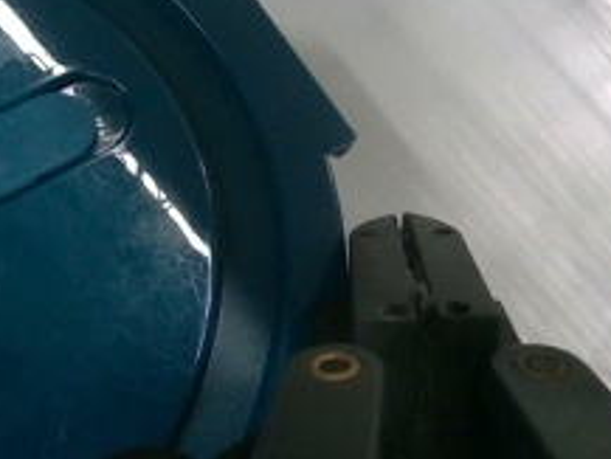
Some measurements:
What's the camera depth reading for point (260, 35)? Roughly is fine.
About 12 cm.
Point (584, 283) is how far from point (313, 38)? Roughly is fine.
roughly 10 cm
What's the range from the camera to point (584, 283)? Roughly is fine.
Point (584, 283) sits about 17 cm away.
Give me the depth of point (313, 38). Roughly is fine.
Maybe 17 cm.
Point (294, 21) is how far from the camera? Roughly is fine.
It's roughly 17 cm from the lens.
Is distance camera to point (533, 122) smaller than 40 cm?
Yes.
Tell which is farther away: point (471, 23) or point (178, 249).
The farther one is point (471, 23).
